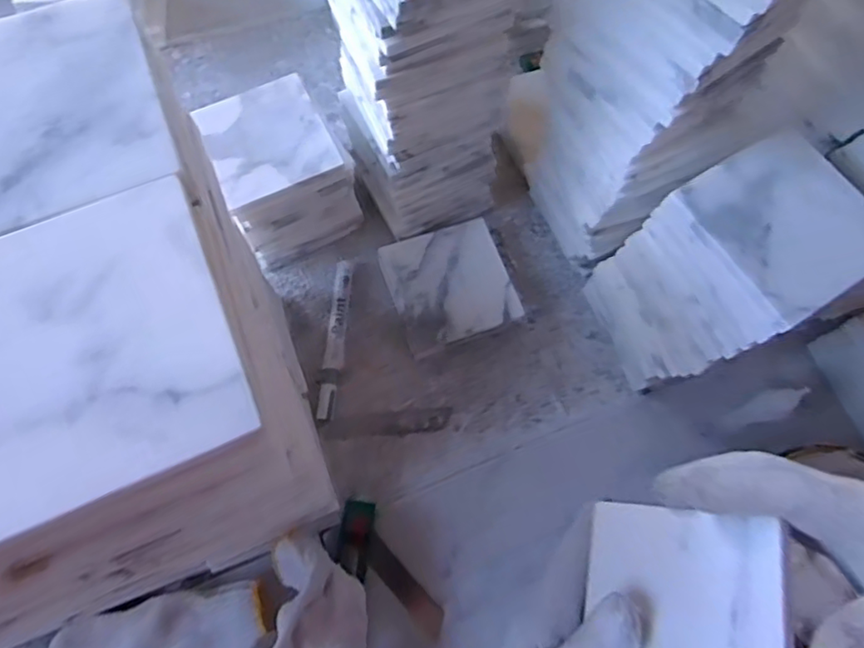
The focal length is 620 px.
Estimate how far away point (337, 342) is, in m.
0.55
